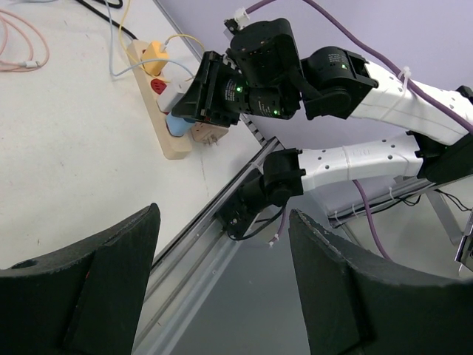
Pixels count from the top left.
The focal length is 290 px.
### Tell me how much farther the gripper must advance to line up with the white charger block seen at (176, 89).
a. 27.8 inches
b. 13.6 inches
b

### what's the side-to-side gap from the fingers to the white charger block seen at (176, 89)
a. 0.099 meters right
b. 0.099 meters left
b

